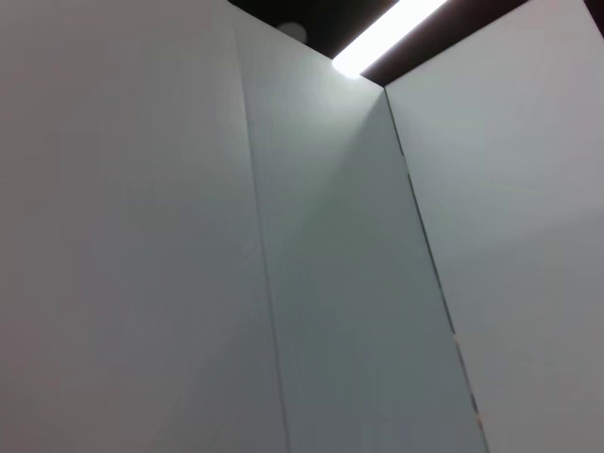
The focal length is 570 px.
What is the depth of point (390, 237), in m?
1.13
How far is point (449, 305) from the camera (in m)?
1.15
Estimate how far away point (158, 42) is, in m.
0.74
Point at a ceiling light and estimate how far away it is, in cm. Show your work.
Position in the image: (408, 13)
Opposite edges: (378, 19), (397, 42)
Apparent size = √((397 - 378)² + (42 - 19)²) = 30 px
Actual size ≈ 17.4 cm
Distance = focal length × actual size / apparent size = 570 × 17.4 / 30 = 330.6 cm
